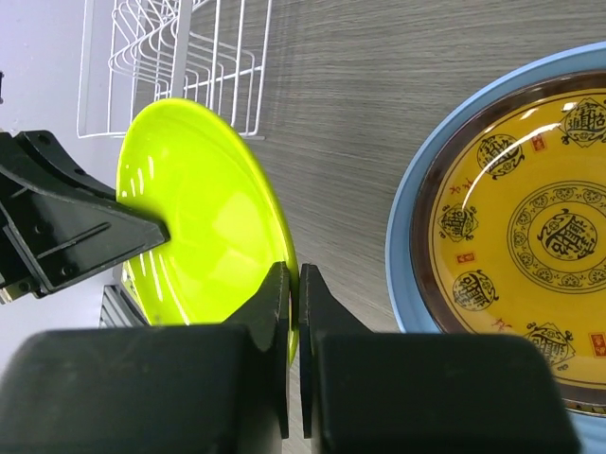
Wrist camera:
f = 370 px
How far does the point at [381, 275] lie from the point of view of this shot?
10.8 inches, roughly.
Need depth of the point at [566, 399] from the camera.
About 6.6 inches.
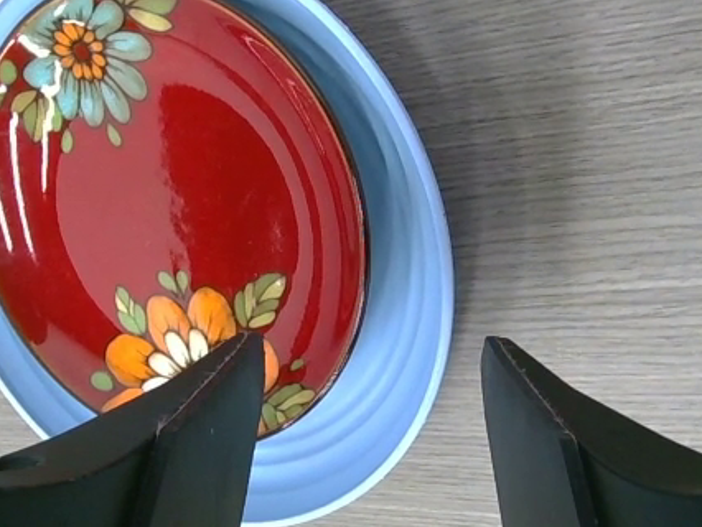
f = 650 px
How far does the point at [674, 35] lie from the point of view of this shot?
6.4 inches, roughly.
Need depth of the point at [404, 290] from the camera.
About 7.9 inches.
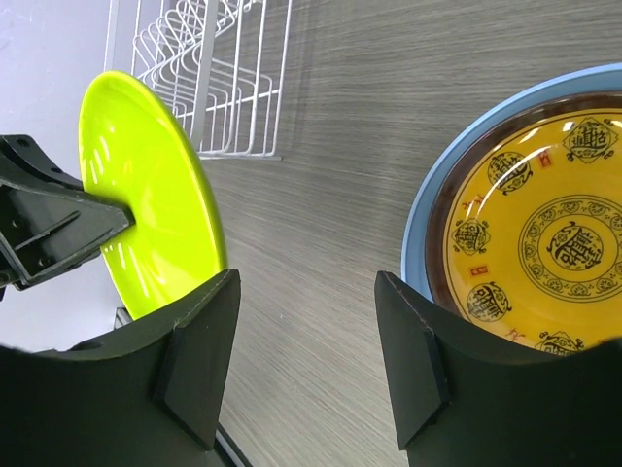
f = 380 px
How far does the point at [367, 449] lie from the point of view of this shot?
11.8 inches, roughly.
Need depth of the point at [95, 255] from the camera.
About 10.6 inches.
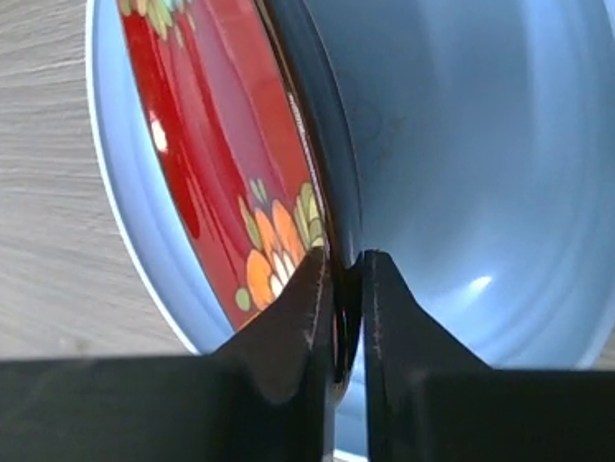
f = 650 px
How far does the point at [12, 81] lie from the point of view of this shot?
13.7 inches, roughly.
Need depth of the point at [531, 268] from the camera.
About 6.1 inches.
